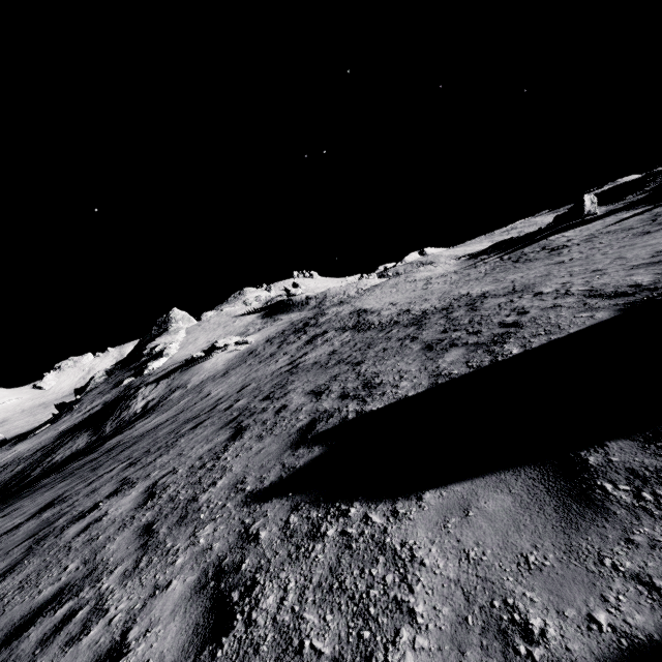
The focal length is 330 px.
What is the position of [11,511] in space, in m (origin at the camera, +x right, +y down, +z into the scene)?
(-9.79, 5.54, 10.16)

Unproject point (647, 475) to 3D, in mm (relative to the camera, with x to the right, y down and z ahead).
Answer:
(2254, 1029, 2361)

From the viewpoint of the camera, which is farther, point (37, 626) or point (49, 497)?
point (49, 497)

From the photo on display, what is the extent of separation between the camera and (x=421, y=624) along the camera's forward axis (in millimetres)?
2002

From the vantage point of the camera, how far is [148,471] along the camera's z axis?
25.5 ft

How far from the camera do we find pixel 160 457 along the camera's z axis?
28.2 ft

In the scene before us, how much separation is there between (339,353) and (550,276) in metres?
8.68

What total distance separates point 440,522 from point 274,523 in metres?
1.87

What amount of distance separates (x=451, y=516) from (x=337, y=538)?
104 centimetres

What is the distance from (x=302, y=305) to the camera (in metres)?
63.1

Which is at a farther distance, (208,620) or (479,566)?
(208,620)

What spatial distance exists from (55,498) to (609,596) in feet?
40.4

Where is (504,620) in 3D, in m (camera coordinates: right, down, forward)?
(0.97, 1.61, 1.84)

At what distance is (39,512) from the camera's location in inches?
327

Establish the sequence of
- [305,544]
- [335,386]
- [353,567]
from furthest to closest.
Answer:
[335,386] → [305,544] → [353,567]

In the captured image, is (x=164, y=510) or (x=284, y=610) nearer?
(x=284, y=610)

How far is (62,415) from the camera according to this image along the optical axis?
163 feet

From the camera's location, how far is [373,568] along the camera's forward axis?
2.54m

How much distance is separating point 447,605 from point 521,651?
449 mm

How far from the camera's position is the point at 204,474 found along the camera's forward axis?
5.96 m

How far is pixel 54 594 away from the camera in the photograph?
160 inches

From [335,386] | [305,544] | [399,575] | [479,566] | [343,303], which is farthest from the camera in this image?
[343,303]

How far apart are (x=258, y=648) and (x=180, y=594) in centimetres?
131
